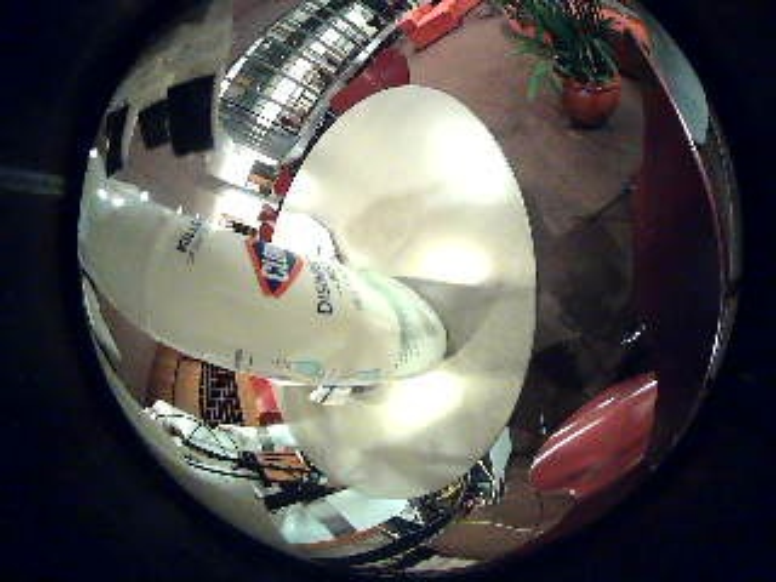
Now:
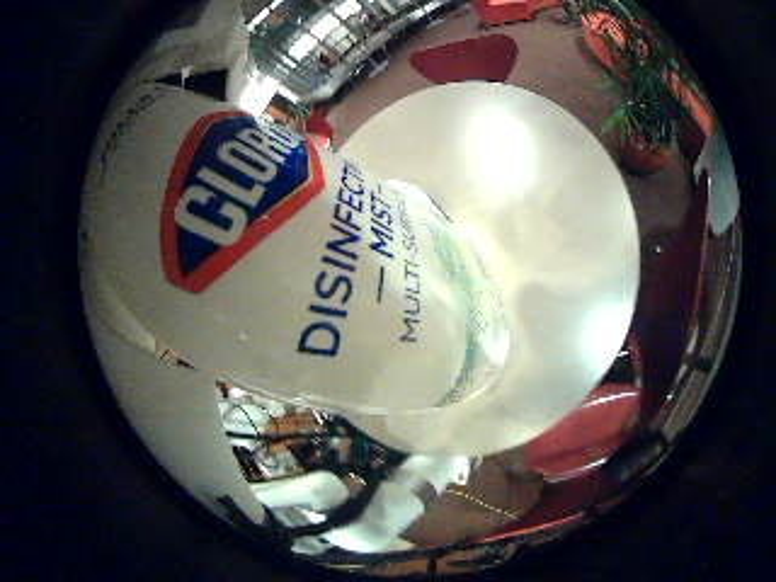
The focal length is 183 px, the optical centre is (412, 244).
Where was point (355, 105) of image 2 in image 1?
hidden
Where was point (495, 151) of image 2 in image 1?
[349, 160]
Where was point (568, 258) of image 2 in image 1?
[396, 241]
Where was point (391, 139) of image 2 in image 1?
[303, 183]
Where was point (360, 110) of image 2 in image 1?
hidden
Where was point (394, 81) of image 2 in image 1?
hidden
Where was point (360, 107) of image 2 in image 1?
hidden
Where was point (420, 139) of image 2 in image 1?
[314, 175]
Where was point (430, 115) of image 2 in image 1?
[323, 150]
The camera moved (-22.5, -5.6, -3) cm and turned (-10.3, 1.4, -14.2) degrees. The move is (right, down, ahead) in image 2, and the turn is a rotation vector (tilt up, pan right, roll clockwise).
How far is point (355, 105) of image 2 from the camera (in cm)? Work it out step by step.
Match in image 1: hidden, so can't triangulate
Depth by eye ~ 258.3 cm
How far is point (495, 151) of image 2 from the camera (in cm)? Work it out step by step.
Match in image 1: (349, 160)
Lens distortion: too large to triangulate
Depth by eye ~ 29.4 cm
